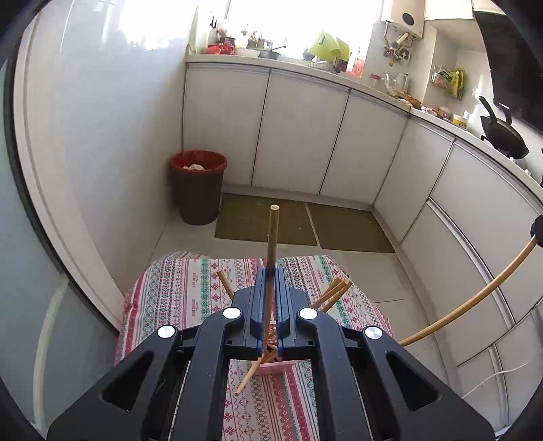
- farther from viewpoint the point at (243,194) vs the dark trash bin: the point at (243,194)
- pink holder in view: true
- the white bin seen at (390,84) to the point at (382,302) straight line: white bin not visible
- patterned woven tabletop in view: true
